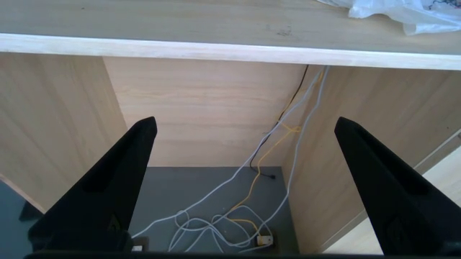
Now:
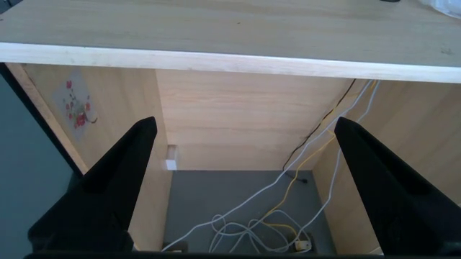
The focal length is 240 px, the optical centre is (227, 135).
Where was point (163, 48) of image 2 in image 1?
out of view
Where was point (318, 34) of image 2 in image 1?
[149, 18]
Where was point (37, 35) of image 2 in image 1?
out of view
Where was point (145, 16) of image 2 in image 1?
out of view
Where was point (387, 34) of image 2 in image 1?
[224, 17]
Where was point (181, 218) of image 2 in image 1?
[145, 212]
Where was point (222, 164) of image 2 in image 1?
[190, 160]
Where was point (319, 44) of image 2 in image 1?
[143, 26]
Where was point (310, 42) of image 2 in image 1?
[136, 24]
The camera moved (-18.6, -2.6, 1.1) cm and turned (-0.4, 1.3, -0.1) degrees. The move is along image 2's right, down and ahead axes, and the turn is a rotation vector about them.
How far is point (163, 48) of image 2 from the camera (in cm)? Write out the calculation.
In image 1: out of view, so can't triangulate
Depth ≈ 21.2 cm
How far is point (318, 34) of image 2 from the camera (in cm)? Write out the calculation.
In image 1: (149, 18)
Lens distortion: small
With the camera's turn undone = (149, 18) rotated by (0.4, -1.3, 0.1) degrees = (143, 15)
Shift in x = 143 − 318 = -175 px
Pixels from centre = 143 − 227 = -84 px
Depth = (focal length × move right − pixels from centre × move ahead) ÷ shift = (240 × (-18.6) − (-84) × 1.1) ÷ (-175) = (-4464 − (-92.4)) ÷ (-175) = -4371.6 ÷ (-175) = 25.0 cm
